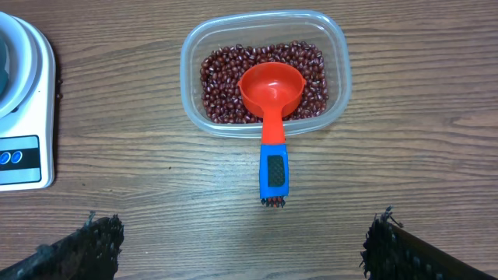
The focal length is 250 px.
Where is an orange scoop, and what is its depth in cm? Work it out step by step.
Location: (272, 82)
Edges: (241, 91), (292, 110)
Span in pixels = sqrt((292 - 241)^2 + (110 - 91)^2) = 54 px
Real span ≈ 5.7 cm
Depth = focal length * real span / span in pixels = 250 * 5.7 / 54 = 26.4 cm
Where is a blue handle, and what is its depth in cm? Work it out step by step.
Location: (274, 162)
Edges: (273, 145), (275, 196)
Span in pixels = sqrt((275 - 273)^2 + (196 - 145)^2) = 51 px
Real span ≈ 4.2 cm
Depth = focal length * real span / span in pixels = 250 * 4.2 / 51 = 20.6 cm
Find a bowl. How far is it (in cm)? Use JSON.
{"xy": [257, 29], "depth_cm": 25.6}
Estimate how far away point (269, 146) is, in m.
0.210
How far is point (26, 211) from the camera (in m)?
0.304
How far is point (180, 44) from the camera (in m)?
0.324
